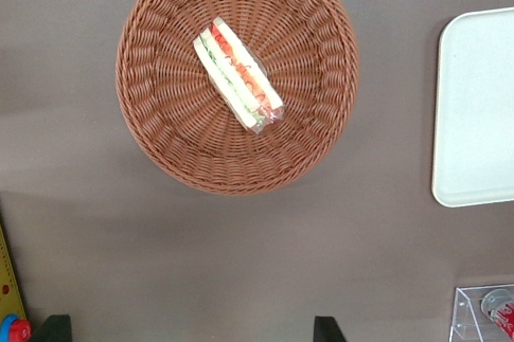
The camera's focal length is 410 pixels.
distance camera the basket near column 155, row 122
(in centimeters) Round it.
54cm

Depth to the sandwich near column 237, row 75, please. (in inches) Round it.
18in

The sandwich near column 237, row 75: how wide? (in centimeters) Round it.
5cm

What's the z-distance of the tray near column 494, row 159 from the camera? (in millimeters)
586mm

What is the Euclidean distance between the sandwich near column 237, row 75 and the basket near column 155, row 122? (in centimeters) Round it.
14cm

